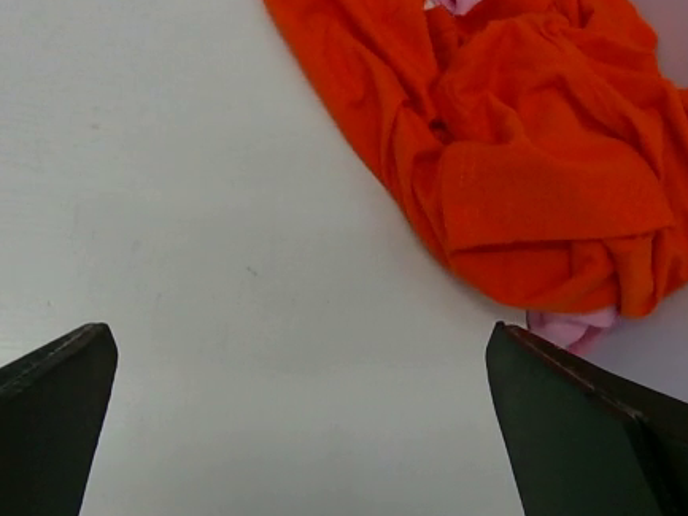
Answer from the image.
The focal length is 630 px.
The surface at (528, 205) and the surface at (506, 321): which of them is farther from the lens?

The surface at (506, 321)

Distance of the surface at (57, 316) from the lens in cm?

30.9 cm

What is the depth value of the surface at (630, 213) in cm?

34.0 cm

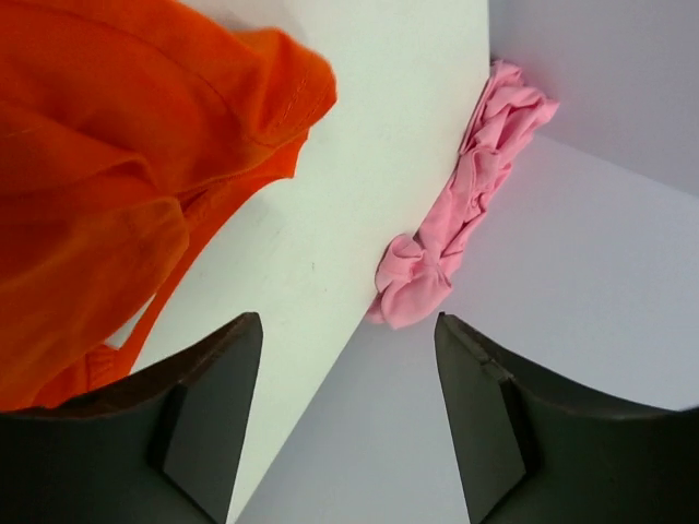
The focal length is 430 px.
The surface at (217, 216) and the surface at (675, 247): which of them is farther from the lens?

The surface at (675, 247)

Distance of the surface at (578, 70) from the lens in cm?

38.4 cm

What is the depth value of the surface at (138, 175) in cm?

12.7 cm

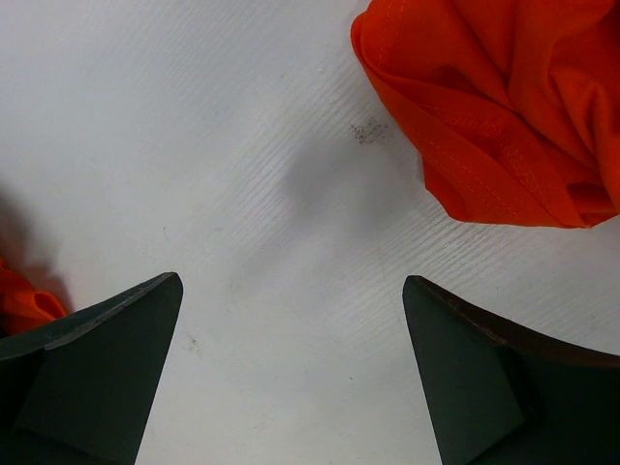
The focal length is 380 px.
The surface at (147, 377) and the surface at (492, 345): which of them is farther from the lens?

The surface at (147, 377)

Distance of the surface at (371, 104) from the lens in cm?

20.7 cm

What is the depth value of the surface at (111, 20) in cm?

21.8 cm

